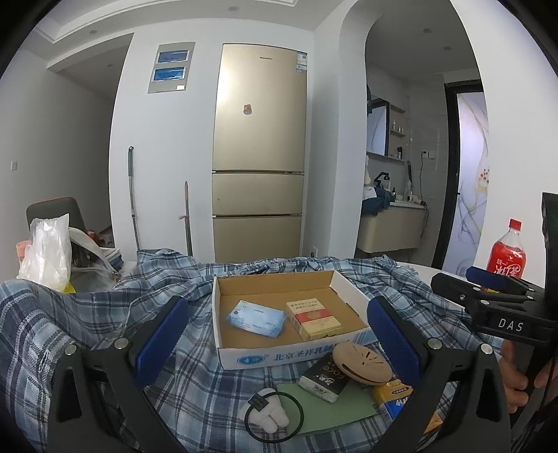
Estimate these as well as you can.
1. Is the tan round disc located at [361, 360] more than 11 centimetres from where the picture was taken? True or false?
True
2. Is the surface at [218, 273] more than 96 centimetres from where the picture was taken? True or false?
False
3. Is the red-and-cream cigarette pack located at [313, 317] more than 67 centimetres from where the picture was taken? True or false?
False
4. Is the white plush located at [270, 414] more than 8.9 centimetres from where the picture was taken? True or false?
True
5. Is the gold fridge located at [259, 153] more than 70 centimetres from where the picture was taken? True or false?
True
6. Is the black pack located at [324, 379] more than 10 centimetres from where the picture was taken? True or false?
True
